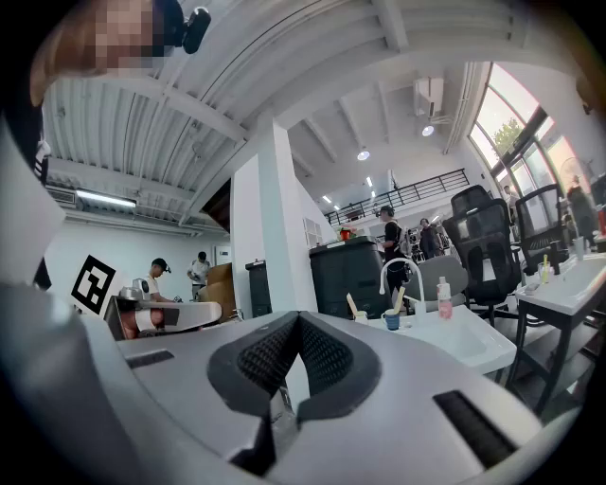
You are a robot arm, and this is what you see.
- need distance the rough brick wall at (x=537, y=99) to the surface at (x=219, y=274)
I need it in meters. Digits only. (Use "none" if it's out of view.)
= none
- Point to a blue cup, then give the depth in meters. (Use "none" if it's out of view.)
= (x=390, y=322), 0.6 m
